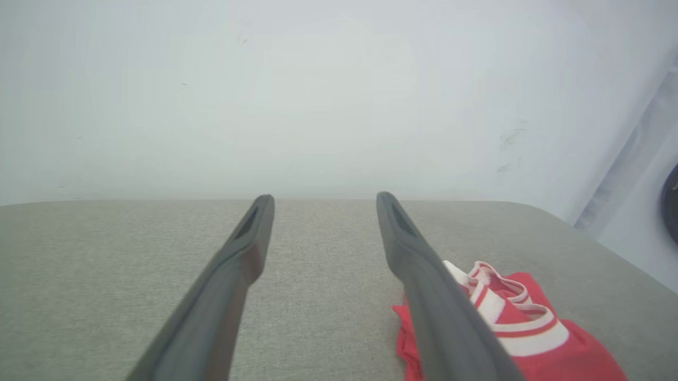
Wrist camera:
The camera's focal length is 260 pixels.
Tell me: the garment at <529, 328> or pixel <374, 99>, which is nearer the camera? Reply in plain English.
The garment at <529, 328> is in front.

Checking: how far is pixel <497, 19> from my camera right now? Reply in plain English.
587 mm or so.

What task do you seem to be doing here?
Probably picking up or folding a garment.

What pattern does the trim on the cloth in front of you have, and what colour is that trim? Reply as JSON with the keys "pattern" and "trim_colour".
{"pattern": "stripes", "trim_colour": "white"}

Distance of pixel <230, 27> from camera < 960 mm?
Yep.

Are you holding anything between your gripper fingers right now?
No, nothing is held.

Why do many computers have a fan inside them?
A fan moves air over the hot parts so that they don't overheat.

